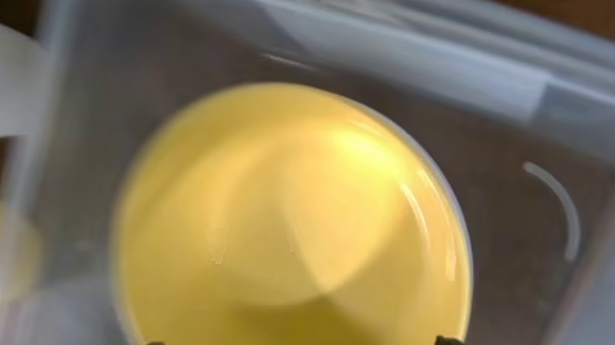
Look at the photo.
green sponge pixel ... Not in this picture.
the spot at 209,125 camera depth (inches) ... 6.9
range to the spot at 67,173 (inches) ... 6.6
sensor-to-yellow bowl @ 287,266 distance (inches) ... 7.8
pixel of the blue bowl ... Not in this picture.
